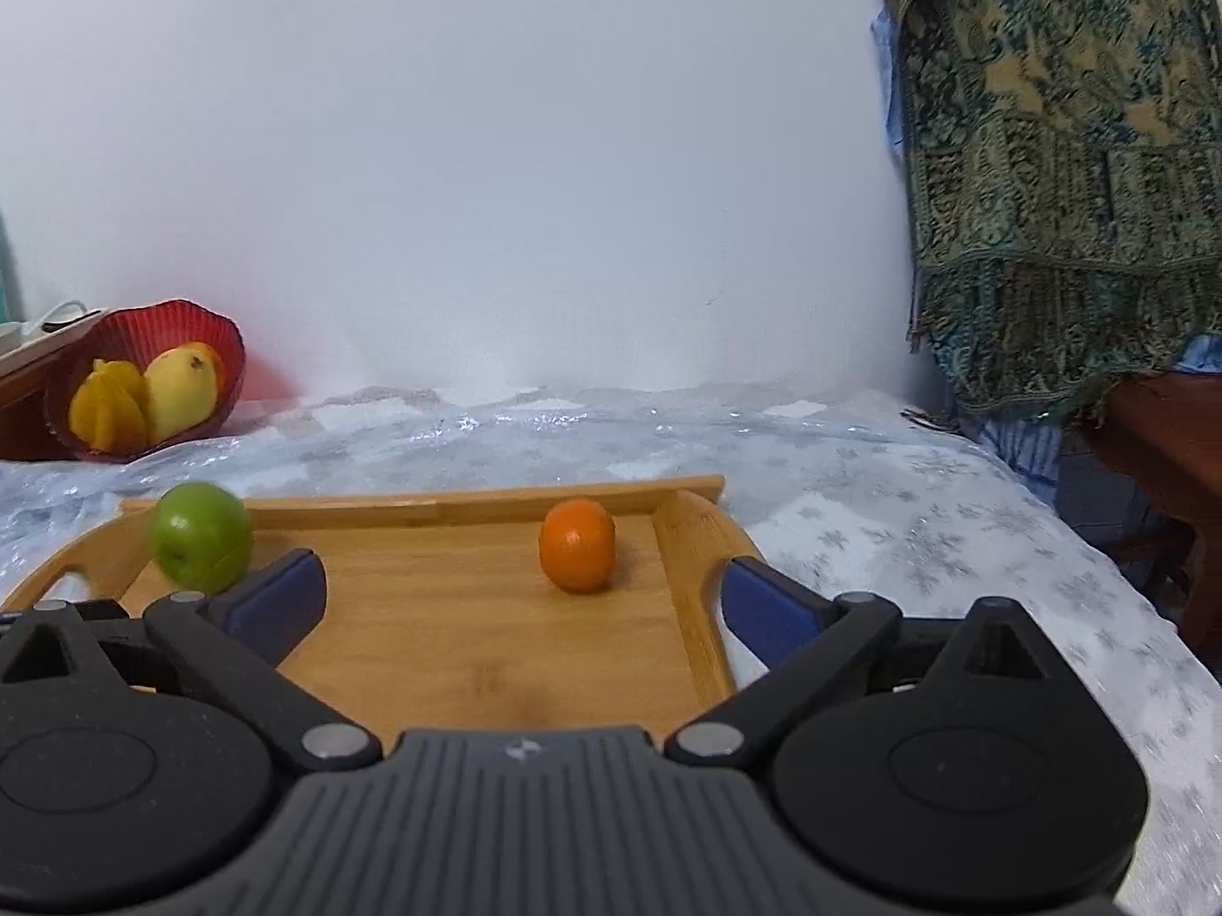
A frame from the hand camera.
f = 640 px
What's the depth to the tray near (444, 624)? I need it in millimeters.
~279 millimeters

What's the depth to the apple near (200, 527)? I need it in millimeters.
~284 millimeters

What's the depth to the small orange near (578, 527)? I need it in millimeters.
~284 millimeters

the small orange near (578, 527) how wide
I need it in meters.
~0.03 meters

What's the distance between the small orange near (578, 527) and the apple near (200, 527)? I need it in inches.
~7 inches

